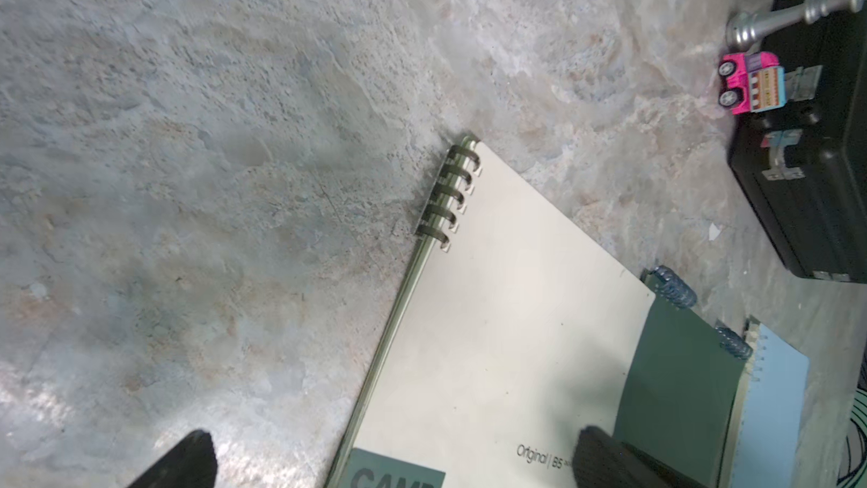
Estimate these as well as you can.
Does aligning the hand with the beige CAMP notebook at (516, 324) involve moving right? Yes
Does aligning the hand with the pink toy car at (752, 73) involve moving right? Yes
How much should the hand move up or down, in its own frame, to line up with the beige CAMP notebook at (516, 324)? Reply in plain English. The TCP, moving up or down in the tool frame to center on the beige CAMP notebook at (516, 324), needs to go 4.4 centimetres down.
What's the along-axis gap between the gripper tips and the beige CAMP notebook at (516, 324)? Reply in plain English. The remaining forward travel before the fingers are even with the beige CAMP notebook at (516, 324) is 9.6 centimetres.
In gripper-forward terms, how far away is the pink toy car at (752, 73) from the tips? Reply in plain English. The along-axis distance from the fingertips to the pink toy car at (752, 73) works out to 24.8 centimetres.
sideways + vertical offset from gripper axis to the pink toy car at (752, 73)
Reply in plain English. To line the gripper up with the pink toy car at (752, 73) in its own frame, it should move 28.6 centimetres right and 6.7 centimetres up.
